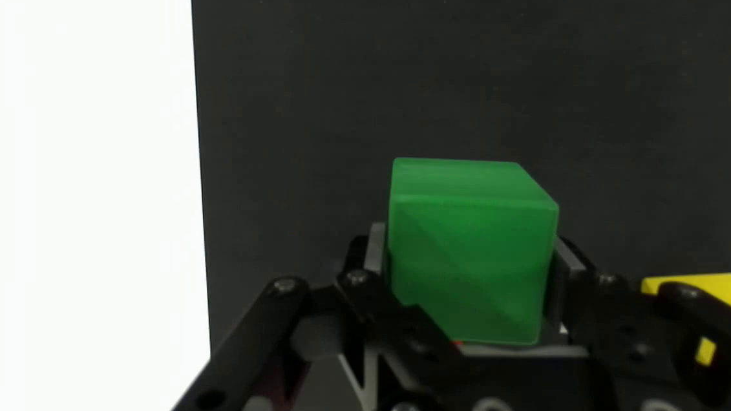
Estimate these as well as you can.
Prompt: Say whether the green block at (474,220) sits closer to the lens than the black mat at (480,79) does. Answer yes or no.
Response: yes

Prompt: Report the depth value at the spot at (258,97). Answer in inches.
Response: 10.9in

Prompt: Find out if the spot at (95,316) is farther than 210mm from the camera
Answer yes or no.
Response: yes

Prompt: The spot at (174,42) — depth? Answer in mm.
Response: 275mm

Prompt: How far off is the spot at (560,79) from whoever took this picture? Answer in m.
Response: 0.244m

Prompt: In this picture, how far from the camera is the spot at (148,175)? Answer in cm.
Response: 32.2cm

